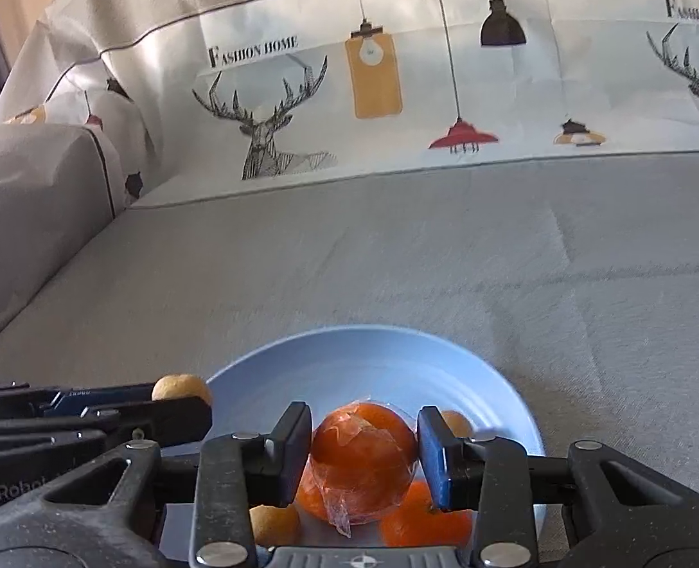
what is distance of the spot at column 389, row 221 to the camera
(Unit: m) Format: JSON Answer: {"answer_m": 0.430}
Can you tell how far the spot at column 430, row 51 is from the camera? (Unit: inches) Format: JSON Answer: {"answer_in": 21.3}
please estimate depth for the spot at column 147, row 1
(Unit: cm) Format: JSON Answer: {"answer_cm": 56.5}
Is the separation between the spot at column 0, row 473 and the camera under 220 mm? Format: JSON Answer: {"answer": true}
